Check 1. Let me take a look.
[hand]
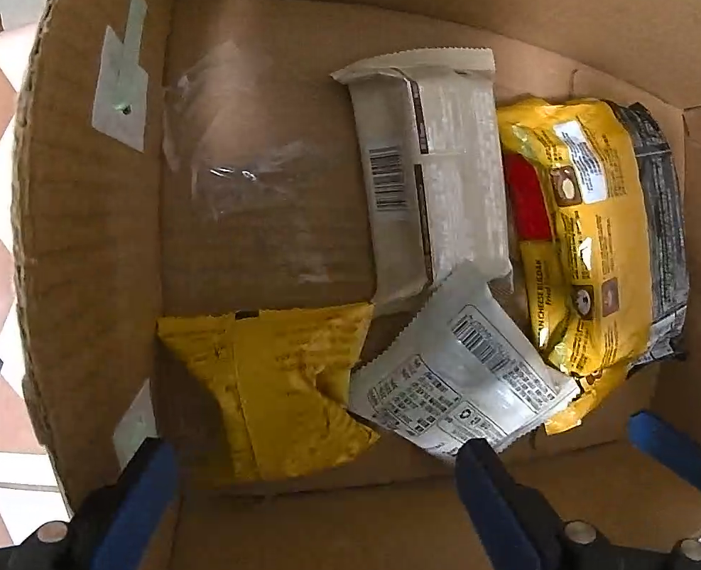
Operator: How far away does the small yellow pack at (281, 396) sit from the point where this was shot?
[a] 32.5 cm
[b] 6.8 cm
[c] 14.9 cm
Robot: c
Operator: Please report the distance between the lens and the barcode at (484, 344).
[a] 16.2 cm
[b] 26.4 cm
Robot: a
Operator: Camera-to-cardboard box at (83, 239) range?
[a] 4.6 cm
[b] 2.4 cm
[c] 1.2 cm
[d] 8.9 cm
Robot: d
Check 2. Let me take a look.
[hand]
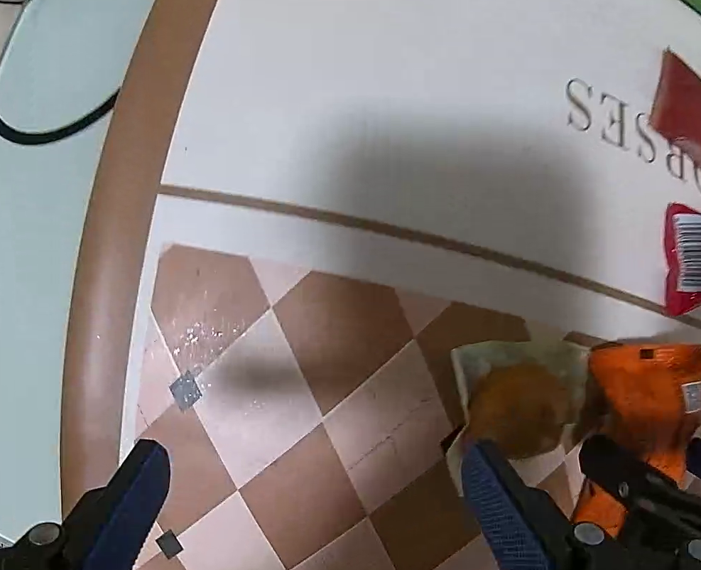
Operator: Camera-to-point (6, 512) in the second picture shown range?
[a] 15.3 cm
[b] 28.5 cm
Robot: a
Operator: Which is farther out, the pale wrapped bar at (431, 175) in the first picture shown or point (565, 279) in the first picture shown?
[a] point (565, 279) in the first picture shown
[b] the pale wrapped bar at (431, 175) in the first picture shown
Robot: a
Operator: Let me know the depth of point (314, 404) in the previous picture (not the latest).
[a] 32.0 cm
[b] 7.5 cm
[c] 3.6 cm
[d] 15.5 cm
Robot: d
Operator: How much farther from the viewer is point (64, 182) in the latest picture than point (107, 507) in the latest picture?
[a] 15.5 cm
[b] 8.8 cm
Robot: b
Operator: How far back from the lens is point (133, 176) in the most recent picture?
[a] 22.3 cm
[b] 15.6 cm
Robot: b
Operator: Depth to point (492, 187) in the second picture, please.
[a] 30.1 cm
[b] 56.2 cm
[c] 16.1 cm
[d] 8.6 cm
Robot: c
